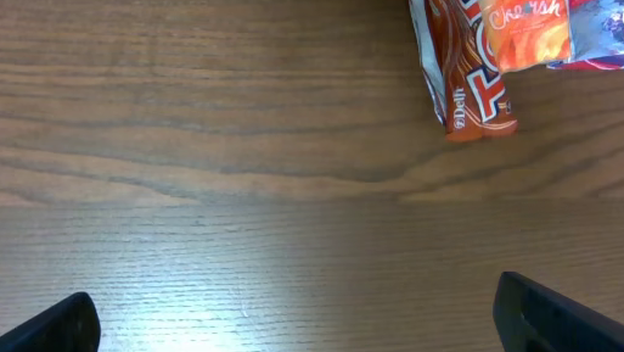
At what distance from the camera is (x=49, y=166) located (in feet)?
0.80

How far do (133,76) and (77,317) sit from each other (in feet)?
0.65

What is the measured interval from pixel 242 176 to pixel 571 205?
24.3cm

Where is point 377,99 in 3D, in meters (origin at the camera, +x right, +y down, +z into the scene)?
(0.044, -0.052, 0.272)

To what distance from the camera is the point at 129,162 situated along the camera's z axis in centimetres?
25.1

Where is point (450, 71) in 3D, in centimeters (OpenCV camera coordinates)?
(8.5, -6.5, 25.0)

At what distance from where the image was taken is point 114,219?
254mm

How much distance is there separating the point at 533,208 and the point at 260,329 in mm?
217

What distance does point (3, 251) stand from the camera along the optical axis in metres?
0.24

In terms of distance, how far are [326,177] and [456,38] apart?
11.8 centimetres

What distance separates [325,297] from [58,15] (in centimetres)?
25.6

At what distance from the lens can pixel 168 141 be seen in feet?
0.83

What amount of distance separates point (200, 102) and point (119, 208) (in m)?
0.09

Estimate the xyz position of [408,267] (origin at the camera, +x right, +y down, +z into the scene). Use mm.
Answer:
(69, 66, 291)

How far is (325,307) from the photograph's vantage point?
11.22 inches

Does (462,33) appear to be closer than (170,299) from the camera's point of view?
Yes

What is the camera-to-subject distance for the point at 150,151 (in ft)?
0.83

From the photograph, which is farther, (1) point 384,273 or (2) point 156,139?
(1) point 384,273

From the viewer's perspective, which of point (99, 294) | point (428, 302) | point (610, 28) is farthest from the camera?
point (428, 302)

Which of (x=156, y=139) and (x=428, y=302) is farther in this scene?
(x=428, y=302)

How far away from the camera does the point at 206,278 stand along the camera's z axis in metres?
0.27

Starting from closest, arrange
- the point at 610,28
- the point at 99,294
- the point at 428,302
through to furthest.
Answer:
the point at 610,28
the point at 99,294
the point at 428,302

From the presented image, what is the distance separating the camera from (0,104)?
0.767 feet
